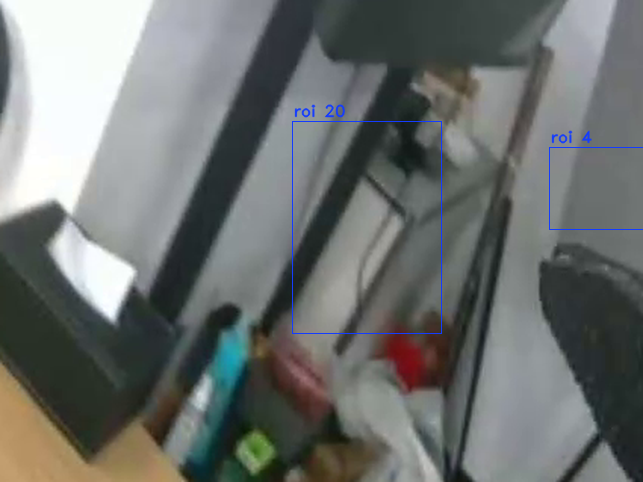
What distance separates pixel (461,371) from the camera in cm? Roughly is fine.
It's roughly 275 cm from the lens.

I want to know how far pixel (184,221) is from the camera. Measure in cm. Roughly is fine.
Estimated at 91 cm.

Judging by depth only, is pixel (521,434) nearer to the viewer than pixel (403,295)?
nope

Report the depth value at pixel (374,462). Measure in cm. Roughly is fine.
Looks like 202 cm.

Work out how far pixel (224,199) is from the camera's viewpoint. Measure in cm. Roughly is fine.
That's 91 cm.

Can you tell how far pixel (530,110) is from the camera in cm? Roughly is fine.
257 cm or so.

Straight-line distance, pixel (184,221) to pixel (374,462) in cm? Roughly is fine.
Around 124 cm.

